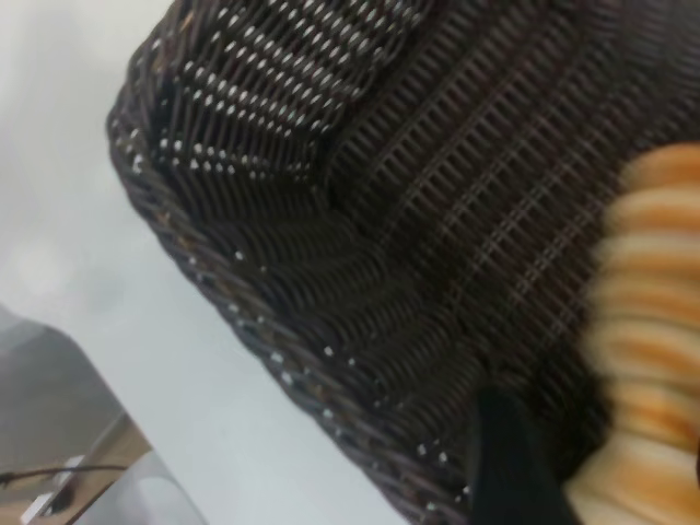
Out of the surface at (128, 37) and the surface at (445, 51), which is closer in?
The surface at (445, 51).
So how far away from us is the surface at (499, 149) in this picture? (in centimeters)
About 28.9 centimeters.
Need depth of the surface at (502, 140) from the camera. (in centimeters)
About 29.0 centimeters.
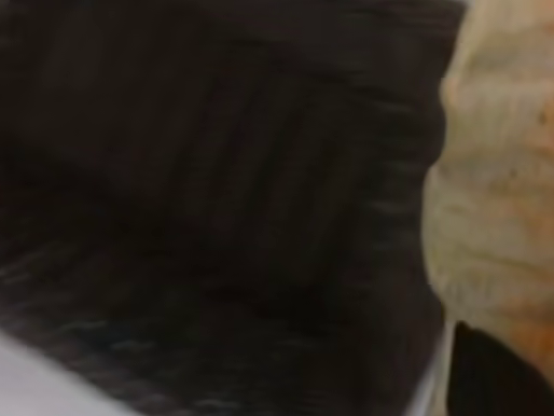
So how far away from us is the surface at (57, 129) in this picture? (in centimeters)
About 36.7 centimeters.
Need depth of the surface at (403, 271) from the camera. (in centimeters)
About 31.7 centimeters.
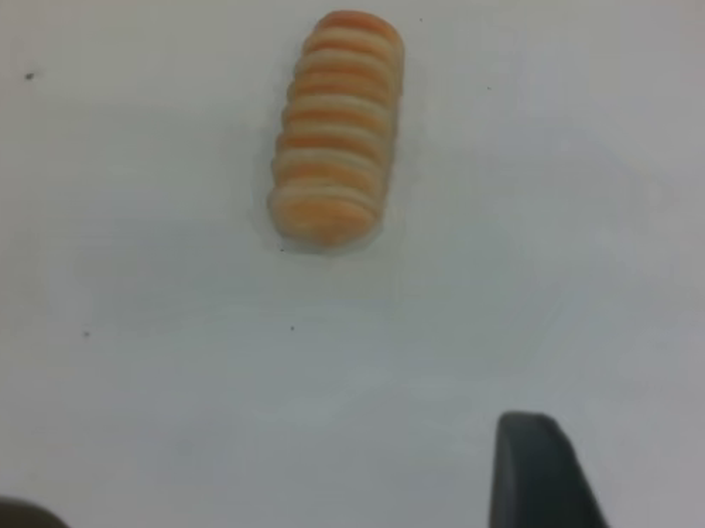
So how far away from us is the surface at (250, 490) in this picture? (in centimeters)
About 40.5 centimeters.
Need depth of the surface at (91, 490) from the camera. (in centimeters)
About 40.1 centimeters.
